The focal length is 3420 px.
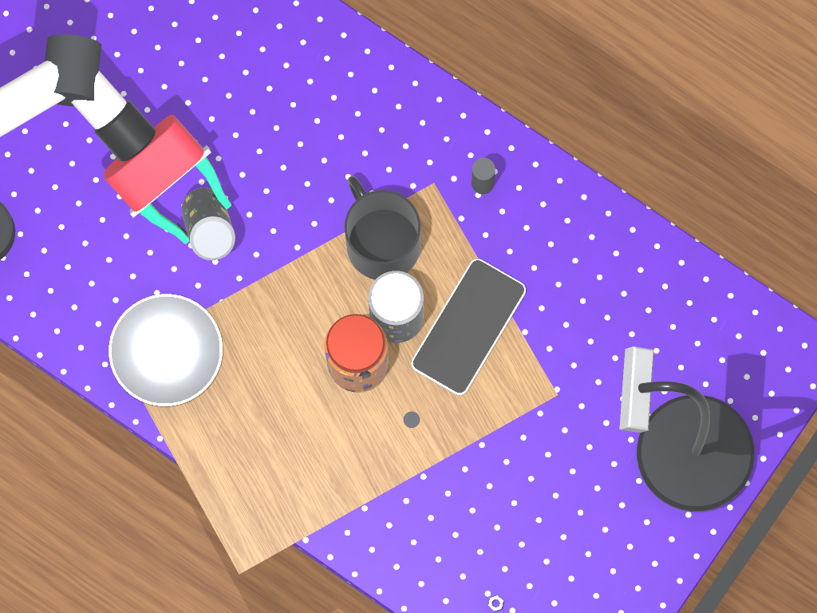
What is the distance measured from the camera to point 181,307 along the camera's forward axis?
4171 mm

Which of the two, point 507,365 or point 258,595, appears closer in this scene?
point 507,365

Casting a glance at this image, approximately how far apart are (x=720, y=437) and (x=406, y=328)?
1.326 feet

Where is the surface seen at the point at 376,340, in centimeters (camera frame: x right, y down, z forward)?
(-3.8, 4.0, 403.9)

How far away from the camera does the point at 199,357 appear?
4.170m

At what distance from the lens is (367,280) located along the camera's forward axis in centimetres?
419.2

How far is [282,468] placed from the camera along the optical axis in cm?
414.7

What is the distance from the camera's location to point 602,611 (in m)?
4.111

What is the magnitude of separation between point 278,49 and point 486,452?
569mm

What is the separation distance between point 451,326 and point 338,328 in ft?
0.614

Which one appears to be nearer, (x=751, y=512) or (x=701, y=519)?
(x=701, y=519)

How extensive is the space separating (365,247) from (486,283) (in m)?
0.156

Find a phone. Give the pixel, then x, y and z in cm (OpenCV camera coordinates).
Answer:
(468, 326), at (7.4, 2.5, 417.1)

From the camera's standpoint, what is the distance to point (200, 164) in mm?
4001

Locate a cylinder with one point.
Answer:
(483,175)

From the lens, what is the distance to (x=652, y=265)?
4.194 m

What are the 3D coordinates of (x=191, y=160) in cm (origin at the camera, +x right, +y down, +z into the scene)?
(-25.2, -17.0, 397.9)

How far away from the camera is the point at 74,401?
507.0 cm
